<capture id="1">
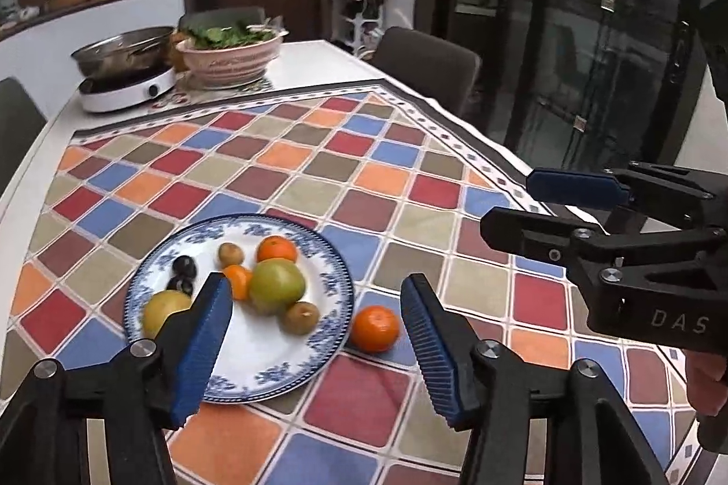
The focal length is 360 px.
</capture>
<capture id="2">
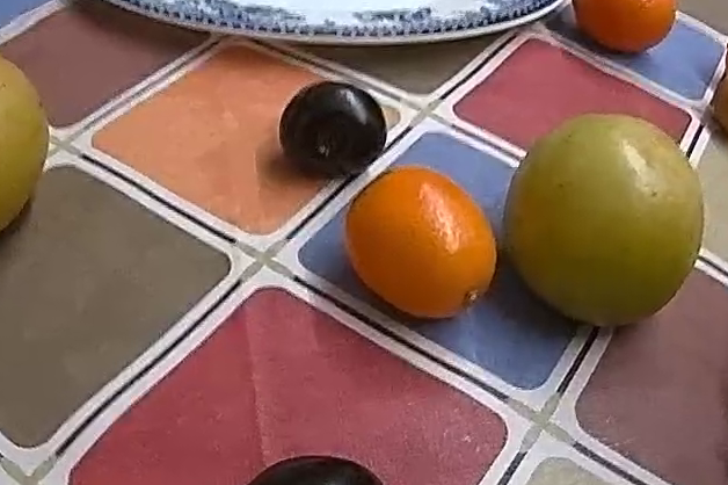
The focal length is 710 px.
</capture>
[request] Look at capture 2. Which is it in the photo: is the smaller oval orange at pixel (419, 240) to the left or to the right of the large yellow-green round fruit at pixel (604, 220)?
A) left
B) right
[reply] A
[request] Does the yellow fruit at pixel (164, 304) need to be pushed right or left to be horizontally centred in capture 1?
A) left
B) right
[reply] B
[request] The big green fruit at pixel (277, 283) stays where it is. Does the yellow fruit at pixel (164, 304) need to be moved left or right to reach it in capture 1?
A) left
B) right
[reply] B
